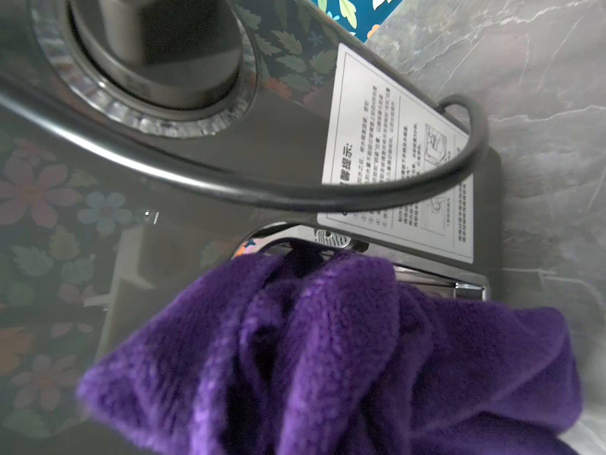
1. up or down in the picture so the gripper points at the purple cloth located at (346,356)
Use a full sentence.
Aiming the end effector at the purple cloth located at (346,356) requires, in the camera image, a move up.
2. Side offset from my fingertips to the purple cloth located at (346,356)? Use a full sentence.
Compared with the fingertips, the purple cloth located at (346,356) sits off to the side by 0.3cm right.
